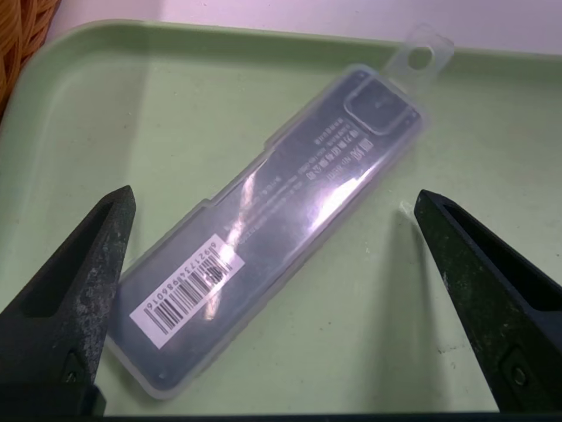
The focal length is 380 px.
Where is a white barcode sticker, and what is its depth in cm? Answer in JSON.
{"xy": [187, 292], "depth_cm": 11.0}
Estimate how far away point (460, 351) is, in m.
0.12
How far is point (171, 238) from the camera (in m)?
0.11
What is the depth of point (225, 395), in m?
0.12
